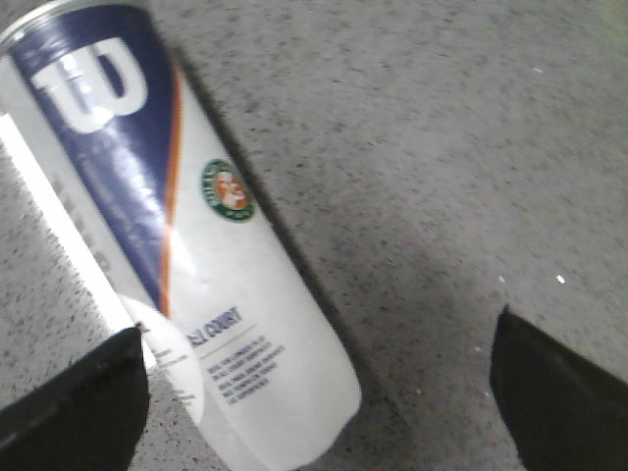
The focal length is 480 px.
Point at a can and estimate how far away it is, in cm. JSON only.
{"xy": [101, 103], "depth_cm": 17.1}
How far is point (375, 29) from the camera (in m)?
0.280
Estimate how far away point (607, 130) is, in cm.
30.7
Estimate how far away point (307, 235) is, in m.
0.268
